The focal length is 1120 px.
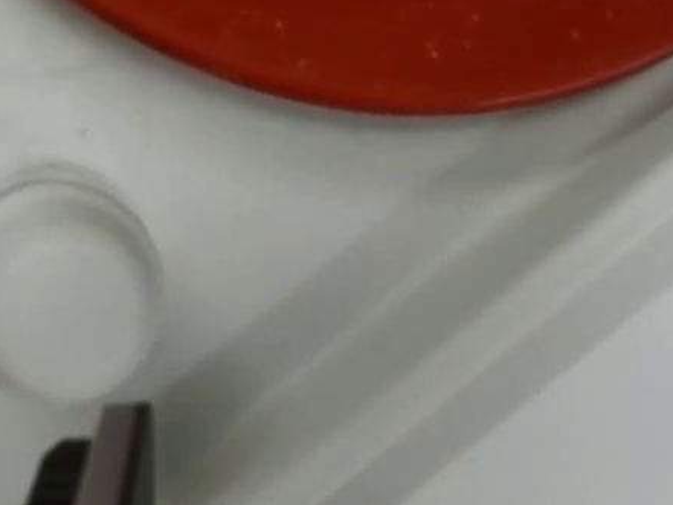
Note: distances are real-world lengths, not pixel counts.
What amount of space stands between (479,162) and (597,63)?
0.035 m

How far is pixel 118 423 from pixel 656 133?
0.555ft

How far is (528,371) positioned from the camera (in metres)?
0.277

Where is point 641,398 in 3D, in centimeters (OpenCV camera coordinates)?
(7.6, 3.7, 28.6)

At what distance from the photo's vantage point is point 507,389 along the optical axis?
0.276 m

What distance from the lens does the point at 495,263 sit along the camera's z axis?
263 mm

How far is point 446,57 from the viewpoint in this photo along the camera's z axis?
0.244m

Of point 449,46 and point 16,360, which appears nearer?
point 16,360

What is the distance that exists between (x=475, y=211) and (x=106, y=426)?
5.69 inches

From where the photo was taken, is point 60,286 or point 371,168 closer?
point 60,286

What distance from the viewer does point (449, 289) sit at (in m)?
0.263

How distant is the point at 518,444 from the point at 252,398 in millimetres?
68

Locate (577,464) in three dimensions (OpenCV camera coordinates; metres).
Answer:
(0.060, 0.053, 0.284)

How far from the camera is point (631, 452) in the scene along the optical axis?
287mm

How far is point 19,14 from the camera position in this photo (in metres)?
0.240

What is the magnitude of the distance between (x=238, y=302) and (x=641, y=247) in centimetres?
9.9

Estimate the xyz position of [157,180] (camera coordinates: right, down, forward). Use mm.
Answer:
(-40, -16, 252)

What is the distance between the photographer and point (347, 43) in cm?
23.9

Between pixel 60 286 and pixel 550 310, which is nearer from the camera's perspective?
pixel 60 286

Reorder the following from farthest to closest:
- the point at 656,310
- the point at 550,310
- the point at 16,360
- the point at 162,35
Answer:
the point at 656,310 > the point at 550,310 > the point at 162,35 > the point at 16,360

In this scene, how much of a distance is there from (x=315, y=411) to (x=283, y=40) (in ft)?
0.277

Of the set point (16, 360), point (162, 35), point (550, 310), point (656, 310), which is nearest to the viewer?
point (16, 360)

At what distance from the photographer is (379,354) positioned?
261mm
